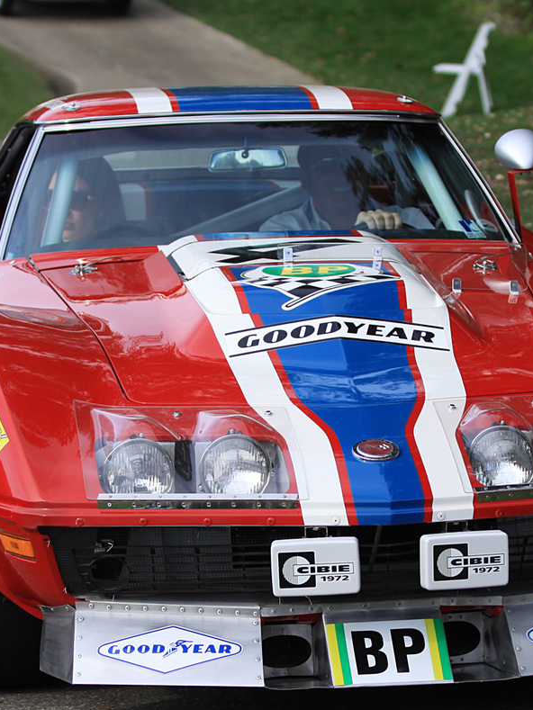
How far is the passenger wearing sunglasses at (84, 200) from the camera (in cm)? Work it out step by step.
Opposite edges: (70, 155), (70, 241)
True span: about 27.6 cm
Span in the image = 241 - 155 = 86 px
Focal length: about 2990 px
Distance = focal length * true span / span in the image = 2990 * 27.6 / 86 = 959.6 cm
